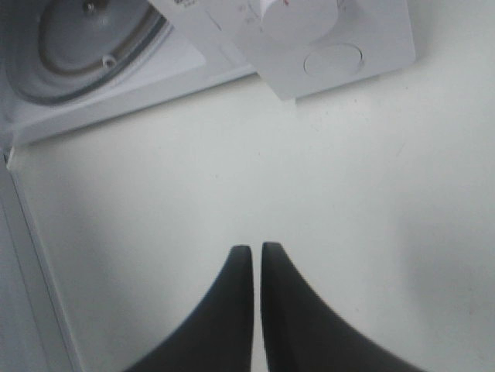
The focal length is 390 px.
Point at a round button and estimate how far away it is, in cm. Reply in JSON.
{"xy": [341, 60], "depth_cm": 22.9}
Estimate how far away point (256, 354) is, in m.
0.076
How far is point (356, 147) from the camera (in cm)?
26.2
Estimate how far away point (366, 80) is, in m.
0.277
